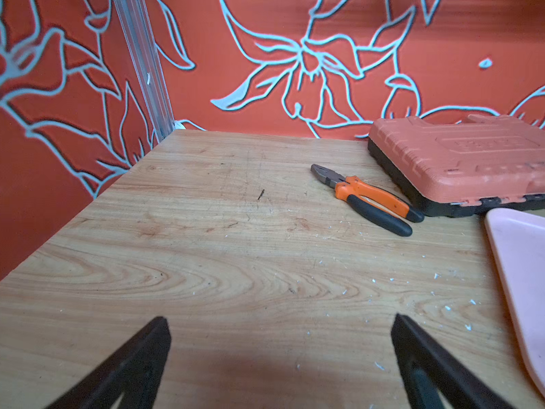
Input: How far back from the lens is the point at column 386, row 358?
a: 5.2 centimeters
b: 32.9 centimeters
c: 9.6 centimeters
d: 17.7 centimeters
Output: d
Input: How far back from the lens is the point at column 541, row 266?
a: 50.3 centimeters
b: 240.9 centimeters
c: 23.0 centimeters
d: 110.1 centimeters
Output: c
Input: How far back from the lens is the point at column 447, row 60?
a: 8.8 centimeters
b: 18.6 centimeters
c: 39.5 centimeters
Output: c
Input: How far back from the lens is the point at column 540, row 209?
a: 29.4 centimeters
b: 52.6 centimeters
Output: a
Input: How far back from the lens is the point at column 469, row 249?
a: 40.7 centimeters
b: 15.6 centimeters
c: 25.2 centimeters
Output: c
